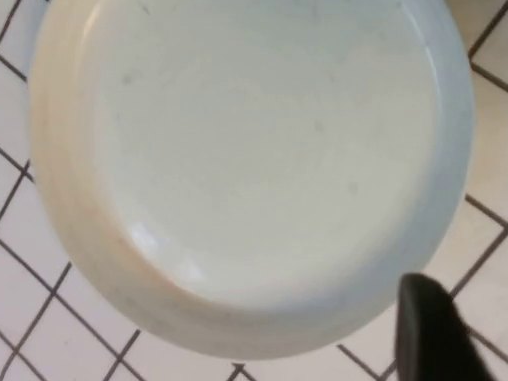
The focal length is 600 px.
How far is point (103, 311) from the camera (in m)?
0.37
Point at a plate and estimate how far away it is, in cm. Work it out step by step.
Position in the image: (252, 106)
Edge pixels: (31, 131), (472, 131)
Span in pixels = 472 - 31 = 441 px
Real span: about 21.7 cm
Distance from the camera = focal length * real span / span in pixels = 600 * 21.7 / 441 = 29.5 cm
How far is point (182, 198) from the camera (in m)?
0.31
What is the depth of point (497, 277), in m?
0.26
